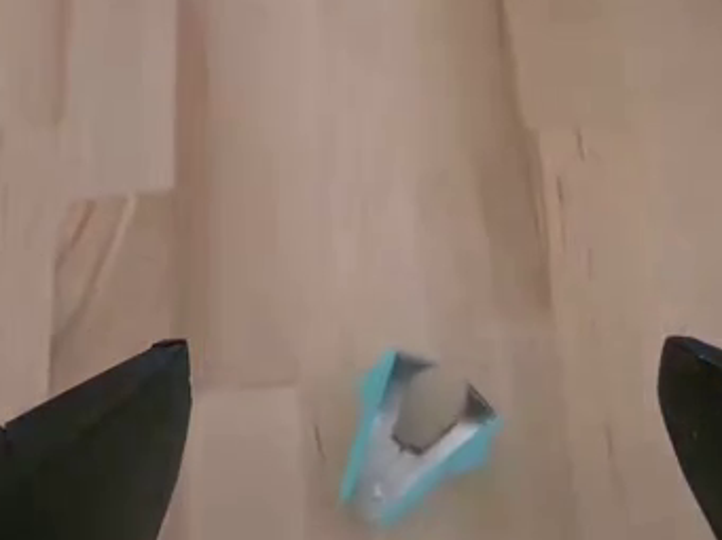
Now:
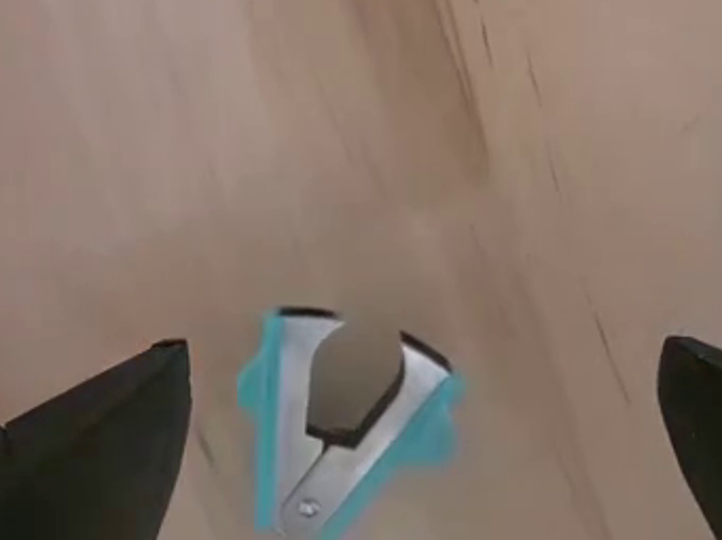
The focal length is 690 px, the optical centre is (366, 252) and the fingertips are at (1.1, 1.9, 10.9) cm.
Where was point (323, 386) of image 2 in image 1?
[409, 410]
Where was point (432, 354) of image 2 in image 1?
[484, 404]
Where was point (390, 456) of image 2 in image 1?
[442, 467]
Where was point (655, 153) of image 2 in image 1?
[664, 320]
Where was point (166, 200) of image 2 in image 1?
[342, 282]
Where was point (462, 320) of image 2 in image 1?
[510, 393]
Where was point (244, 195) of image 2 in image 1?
[388, 292]
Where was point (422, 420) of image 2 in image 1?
[469, 441]
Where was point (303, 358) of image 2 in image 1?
[399, 386]
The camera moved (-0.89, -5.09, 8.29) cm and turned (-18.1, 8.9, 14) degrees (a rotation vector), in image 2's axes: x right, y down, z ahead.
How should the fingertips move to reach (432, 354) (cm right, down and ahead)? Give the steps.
Match in image 1: (484, 404)
Lens distortion: small
Corrected for the turn = (484, 404) rotated by (18.1, -8.9, -14) degrees = (381, 165)
Parallax in y = 165 − 354 = -189 px
Pixels from centre = 165 − 252 = -87 px
Depth = (focal length × move down − pixels from centre × move ahead) ÷ parallax = (690 × (-5.09) − (-87) × 8.29) ÷ (-189) = (-3512.1 − (-721.23)) ÷ (-189) = -2790.87 ÷ (-189) = 14.8 cm
Right of the camera = (x − centre x) × depth ÷ focal length = (432 − 366) × 14.8 ÷ 690 = 1.4 cm
Down from the camera = (y − centre y) × depth ÷ focal length = (354 − 252) × 14.8 ÷ 690 = 2.2 cm
Offset = (right, down, depth) − fingertips = (1.4, 2.2, 14.8) − (1.1, 1.9, 10.9) = (0.3, 0.3, 3.9) cm
Between the fingers? no
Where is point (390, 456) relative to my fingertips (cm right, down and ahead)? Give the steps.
Match in image 1: (442, 467)
Lens distortion: small
Corrected for the turn = (442, 467) rotated by (18.1, -8.9, -14) degrees = (355, 233)
Parallax in y = 233 − 456 = -223 px
Pixels from centre = 233 − 252 = -19 px
Depth = (focal length × move down − pixels from centre × move ahead) ÷ parallax = (690 × (-5.09) − (-19) × 8.29) ÷ (-223) = (-3512.1 − (-157.51)) ÷ (-223) = -3354.59 ÷ (-223) = 15.0 cm
Right of the camera = (x − centre x) × depth ÷ focal length = (390 − 366) × 15.0 ÷ 690 = 0.5 cm
Down from the camera = (y − centre y) × depth ÷ focal length = (456 − 252) × 15.0 ÷ 690 = 4.4 cm
Offset = (right, down, depth) − fingertips = (0.5, 4.4, 15.0) − (1.1, 1.9, 10.9) = (-0.6, 2.5, 4.1) cm
Between the fingers? no
